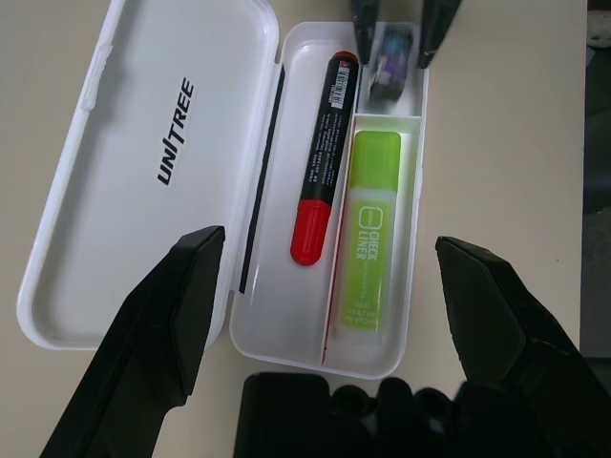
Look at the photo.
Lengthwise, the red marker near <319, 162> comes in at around 4.9 in.
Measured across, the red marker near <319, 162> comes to 0.7 in.
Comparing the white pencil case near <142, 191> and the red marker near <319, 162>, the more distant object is the red marker.
